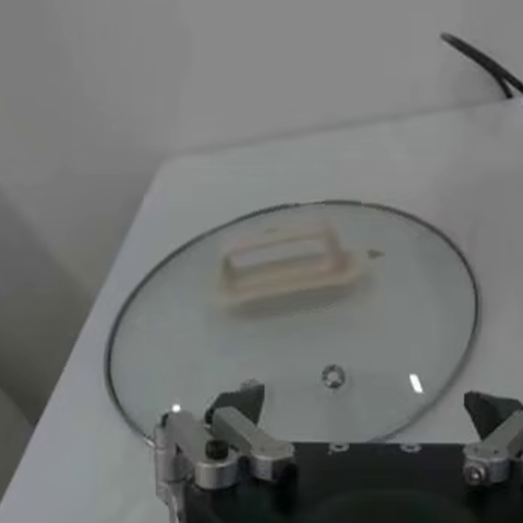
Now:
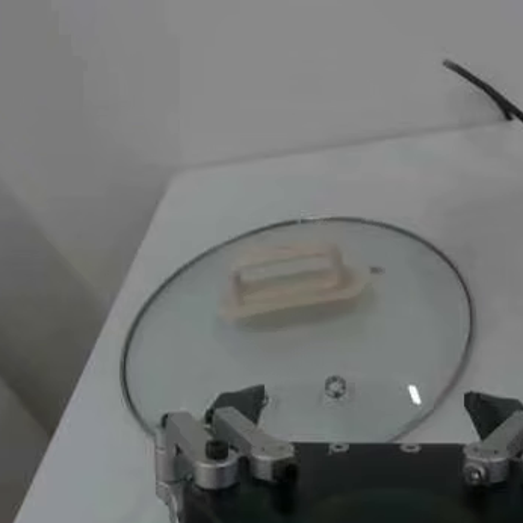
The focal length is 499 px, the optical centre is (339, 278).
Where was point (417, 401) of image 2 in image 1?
[420, 390]
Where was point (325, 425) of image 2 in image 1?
[323, 417]
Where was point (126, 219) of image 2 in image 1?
[114, 209]
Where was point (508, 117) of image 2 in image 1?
[510, 94]
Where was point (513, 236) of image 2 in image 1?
[517, 216]
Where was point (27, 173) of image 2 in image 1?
[10, 161]
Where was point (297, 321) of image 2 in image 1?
[291, 308]
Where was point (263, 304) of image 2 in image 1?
[255, 290]
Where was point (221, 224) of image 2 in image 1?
[211, 210]
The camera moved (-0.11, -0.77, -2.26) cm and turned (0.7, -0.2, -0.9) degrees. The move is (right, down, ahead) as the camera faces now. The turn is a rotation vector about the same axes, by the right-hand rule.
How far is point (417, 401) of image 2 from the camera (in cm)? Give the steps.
Same point in image 1: (420, 390)
Lens distortion: small
With the camera's turn undone = (420, 390) rotated by (-0.7, 0.2, 0.9) degrees = (420, 398)
Disparity in x = 420 − 417 = 3 px, too small to triangulate
Depth by eye ≈ 32.4 cm
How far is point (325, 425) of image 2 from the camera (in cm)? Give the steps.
Same point in image 1: (323, 417)
Lens distortion: small
With the camera's turn undone = (323, 417) rotated by (-0.7, 0.2, 0.9) degrees = (322, 423)
Disparity in x = 322 − 325 = -3 px, too small to triangulate
Depth by eye ≈ 31.9 cm
